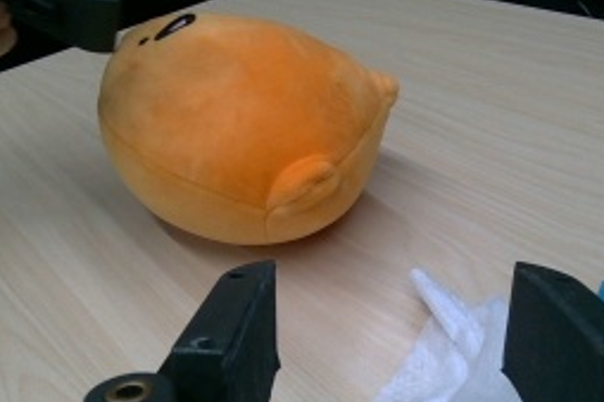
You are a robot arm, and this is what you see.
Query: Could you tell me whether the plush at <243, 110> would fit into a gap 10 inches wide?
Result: yes
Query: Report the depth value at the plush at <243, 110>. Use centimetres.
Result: around 21.5 centimetres
